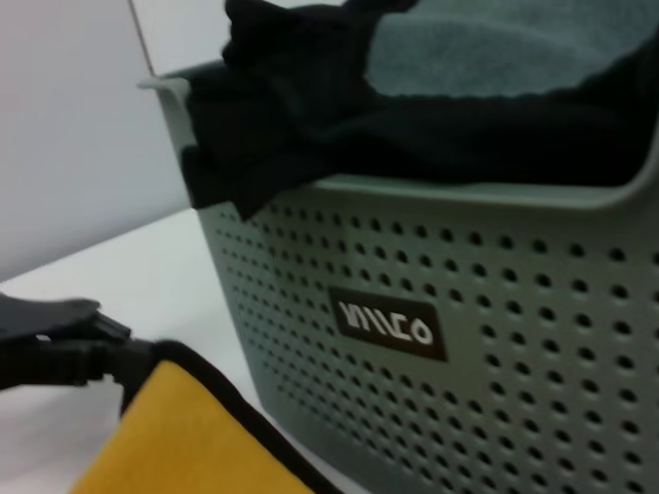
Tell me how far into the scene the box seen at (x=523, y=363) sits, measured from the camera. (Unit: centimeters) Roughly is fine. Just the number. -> 21
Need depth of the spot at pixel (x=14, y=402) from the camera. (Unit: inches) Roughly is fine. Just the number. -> 21
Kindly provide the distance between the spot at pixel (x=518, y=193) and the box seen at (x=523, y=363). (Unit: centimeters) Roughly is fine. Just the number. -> 6
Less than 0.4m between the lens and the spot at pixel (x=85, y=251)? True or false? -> false
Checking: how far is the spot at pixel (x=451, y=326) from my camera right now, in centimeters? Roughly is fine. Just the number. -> 23
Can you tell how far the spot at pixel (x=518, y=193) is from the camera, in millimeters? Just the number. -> 182
